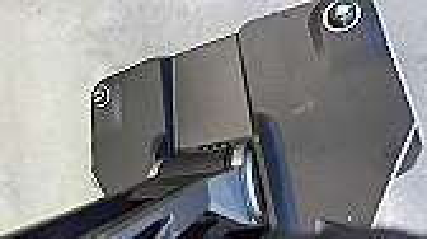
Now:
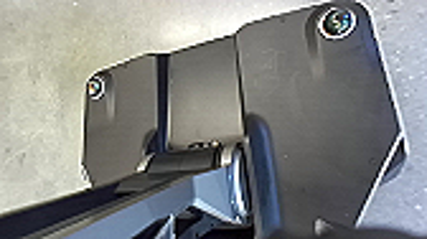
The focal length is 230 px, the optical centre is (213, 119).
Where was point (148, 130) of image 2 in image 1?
[156, 135]
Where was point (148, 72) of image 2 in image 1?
[153, 77]
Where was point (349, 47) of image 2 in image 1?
[355, 38]
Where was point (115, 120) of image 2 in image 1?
[123, 127]
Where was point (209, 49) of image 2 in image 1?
[212, 50]
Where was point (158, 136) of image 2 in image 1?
[167, 140]
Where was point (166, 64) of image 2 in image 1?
[170, 68]
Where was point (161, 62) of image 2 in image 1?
[164, 66]
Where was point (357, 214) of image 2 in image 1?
[374, 208]
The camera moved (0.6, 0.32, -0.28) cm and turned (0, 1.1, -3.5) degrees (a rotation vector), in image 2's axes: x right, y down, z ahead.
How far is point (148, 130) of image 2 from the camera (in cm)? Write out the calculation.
Match in image 1: (156, 135)
Lens distortion: small
Without the rotation = (156, 135) rotated by (0, -1.1, 3.5) degrees = (150, 131)
Parallax in x = 150 - 148 = 2 px, too small to triangulate
Estimated depth ≈ 50.5 cm
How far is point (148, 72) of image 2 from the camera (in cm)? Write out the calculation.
Match in image 1: (153, 77)
Lens distortion: small
Without the rotation = (153, 77) rotated by (0, -1.1, 3.5) degrees = (151, 73)
Parallax in x = 151 - 148 = 3 px, too small to triangulate
Estimated depth ≈ 53.3 cm
